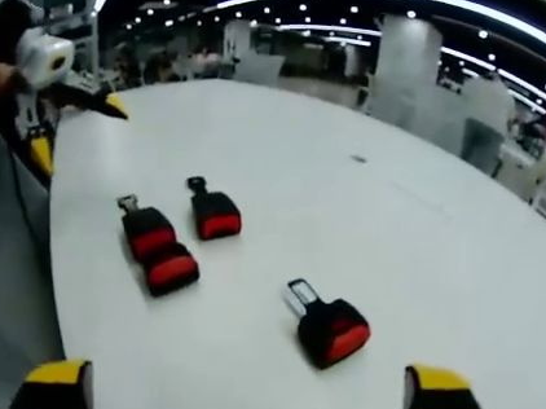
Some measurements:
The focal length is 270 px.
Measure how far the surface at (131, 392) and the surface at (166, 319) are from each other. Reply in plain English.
Measured point to point, the surface at (131, 392) and the surface at (166, 319) are 7 centimetres apart.
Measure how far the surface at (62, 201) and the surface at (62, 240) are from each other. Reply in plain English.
Measured point to point, the surface at (62, 201) and the surface at (62, 240) are 12 centimetres apart.
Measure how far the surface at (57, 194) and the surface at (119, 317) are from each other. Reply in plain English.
Measured point to point, the surface at (57, 194) and the surface at (119, 317) are 31 centimetres apart.
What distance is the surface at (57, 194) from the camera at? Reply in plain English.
In camera coordinates, the surface at (57, 194) has a depth of 37 centimetres.
